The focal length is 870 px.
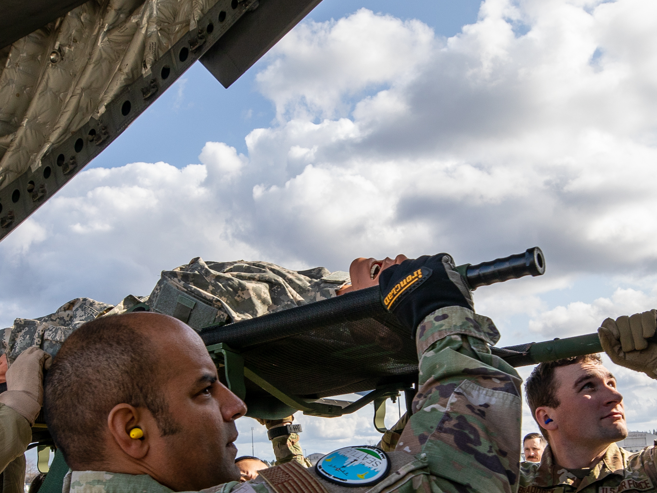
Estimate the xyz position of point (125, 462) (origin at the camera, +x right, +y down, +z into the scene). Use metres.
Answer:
(-0.37, 0.40, 1.63)

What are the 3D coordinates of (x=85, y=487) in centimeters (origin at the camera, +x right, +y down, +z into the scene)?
(-43, 44, 159)

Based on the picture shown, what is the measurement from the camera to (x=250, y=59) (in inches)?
185

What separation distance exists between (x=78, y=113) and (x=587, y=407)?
12.6 feet

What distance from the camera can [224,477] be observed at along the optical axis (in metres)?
1.69

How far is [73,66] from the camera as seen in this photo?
18.5ft

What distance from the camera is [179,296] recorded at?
7.34 feet

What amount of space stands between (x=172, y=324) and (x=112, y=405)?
0.63 ft

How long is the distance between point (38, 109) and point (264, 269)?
11.2 ft

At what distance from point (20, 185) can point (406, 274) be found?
4.55m

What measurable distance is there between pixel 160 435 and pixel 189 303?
62 centimetres

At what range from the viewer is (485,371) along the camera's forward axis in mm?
1455

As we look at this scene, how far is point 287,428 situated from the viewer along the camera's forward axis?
2.68 metres

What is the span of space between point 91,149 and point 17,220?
0.79 metres

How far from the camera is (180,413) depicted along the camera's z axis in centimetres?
164

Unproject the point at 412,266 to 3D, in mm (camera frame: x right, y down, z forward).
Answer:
(166, 41, 1674)

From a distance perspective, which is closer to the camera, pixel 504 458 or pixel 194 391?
pixel 504 458

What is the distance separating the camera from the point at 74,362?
173 cm

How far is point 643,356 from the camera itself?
6.75 feet
